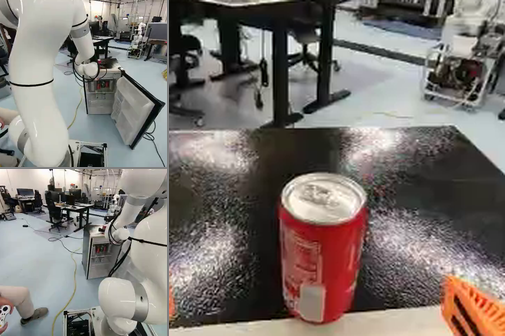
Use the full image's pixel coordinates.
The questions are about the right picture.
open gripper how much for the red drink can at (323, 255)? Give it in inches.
2.1 in

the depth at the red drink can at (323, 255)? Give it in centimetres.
21.6 cm

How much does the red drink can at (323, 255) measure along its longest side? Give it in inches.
4.5 in

